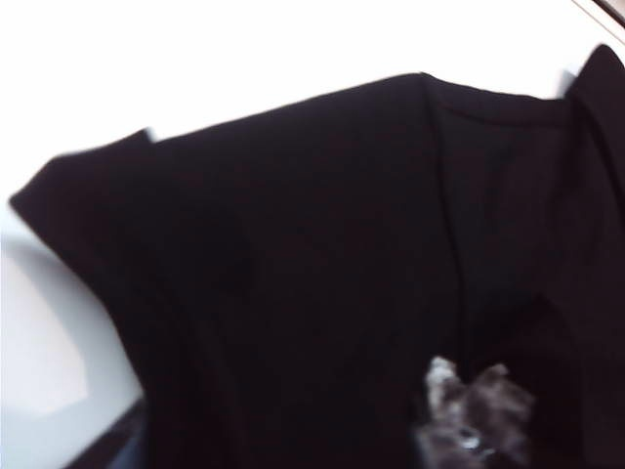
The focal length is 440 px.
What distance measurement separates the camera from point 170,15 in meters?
0.119

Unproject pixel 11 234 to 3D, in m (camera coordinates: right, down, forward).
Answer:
(-0.065, 0.000, 0.093)

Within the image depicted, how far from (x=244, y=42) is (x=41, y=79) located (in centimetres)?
5.6

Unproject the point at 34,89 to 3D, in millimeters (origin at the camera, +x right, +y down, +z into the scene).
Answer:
(-63, -32, 99)

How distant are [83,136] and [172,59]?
0.105 feet

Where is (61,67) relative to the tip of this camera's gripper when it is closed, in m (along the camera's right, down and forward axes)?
(-0.051, -0.077, 0.008)

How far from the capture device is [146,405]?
10.2 centimetres

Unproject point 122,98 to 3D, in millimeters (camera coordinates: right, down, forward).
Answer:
(-48, -34, 109)

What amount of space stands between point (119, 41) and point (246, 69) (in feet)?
0.112

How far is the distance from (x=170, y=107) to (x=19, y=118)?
3.4cm

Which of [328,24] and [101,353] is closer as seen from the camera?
[101,353]

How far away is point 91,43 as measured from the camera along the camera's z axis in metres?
0.107

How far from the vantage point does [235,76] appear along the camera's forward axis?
5.03 inches

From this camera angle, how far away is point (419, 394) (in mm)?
143

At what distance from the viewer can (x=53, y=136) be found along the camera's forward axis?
0.099 m

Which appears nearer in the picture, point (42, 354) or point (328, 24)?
point (42, 354)

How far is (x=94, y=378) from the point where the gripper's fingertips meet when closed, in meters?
0.041

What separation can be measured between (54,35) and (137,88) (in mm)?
20

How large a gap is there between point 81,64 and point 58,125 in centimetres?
1.7

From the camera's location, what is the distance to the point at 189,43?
0.121m

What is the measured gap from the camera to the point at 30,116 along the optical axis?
3.82 inches

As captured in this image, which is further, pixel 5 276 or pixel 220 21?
pixel 220 21

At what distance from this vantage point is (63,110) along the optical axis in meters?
0.101
